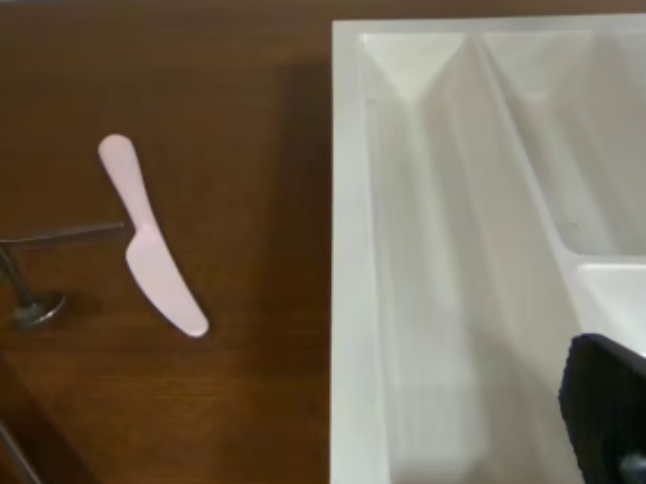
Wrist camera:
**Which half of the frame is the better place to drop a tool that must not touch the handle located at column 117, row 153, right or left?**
Right.

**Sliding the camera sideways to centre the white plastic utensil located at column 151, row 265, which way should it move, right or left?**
Left.

